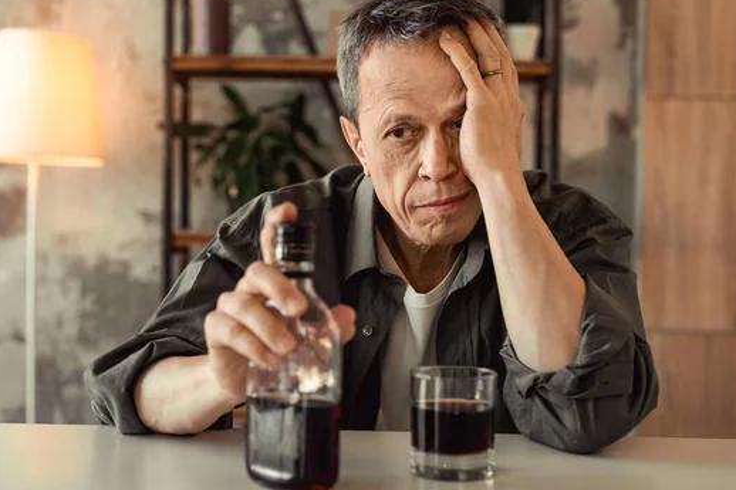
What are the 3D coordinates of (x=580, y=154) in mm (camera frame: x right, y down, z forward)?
(669, -286, 3089)

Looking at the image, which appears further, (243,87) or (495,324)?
(243,87)

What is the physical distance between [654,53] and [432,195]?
62.5 inches

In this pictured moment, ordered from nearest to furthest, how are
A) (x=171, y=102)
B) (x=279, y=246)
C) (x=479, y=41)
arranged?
(x=279, y=246) → (x=479, y=41) → (x=171, y=102)

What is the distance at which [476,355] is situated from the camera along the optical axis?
150 centimetres

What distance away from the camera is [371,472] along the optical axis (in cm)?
102

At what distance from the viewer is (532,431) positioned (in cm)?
122

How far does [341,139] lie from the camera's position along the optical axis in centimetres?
306

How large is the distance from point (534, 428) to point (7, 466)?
62 cm

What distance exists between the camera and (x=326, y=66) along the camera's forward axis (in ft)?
8.92

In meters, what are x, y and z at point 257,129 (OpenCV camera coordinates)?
(-0.33, -0.35, 2.97)

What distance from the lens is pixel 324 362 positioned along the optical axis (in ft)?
3.02

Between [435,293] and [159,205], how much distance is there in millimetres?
1783

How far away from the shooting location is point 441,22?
1428 mm

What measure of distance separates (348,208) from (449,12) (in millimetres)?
380

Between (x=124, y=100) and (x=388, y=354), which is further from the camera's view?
(x=124, y=100)

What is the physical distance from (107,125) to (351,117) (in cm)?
170

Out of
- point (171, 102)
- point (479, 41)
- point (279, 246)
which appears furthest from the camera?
point (171, 102)

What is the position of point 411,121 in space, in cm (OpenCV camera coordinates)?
(6, -18, 143)

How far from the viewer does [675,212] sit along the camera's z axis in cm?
280

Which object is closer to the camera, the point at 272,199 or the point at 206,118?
the point at 272,199

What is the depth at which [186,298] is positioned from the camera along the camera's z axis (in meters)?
1.43

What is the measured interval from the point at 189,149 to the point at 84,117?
1.36 feet
